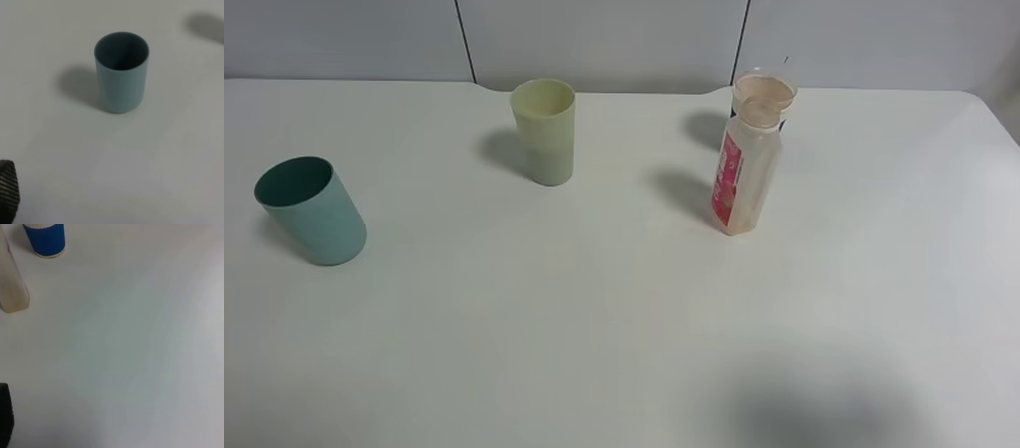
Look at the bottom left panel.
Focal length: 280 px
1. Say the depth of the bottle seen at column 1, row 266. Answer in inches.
13.9 inches
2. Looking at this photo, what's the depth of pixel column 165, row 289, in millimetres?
463 millimetres
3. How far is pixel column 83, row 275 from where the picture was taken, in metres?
0.483 metres
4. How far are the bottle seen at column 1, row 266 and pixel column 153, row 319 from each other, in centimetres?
22.1 centimetres
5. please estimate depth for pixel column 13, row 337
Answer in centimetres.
40.7 centimetres
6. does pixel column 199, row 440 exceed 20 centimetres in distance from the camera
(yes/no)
Yes
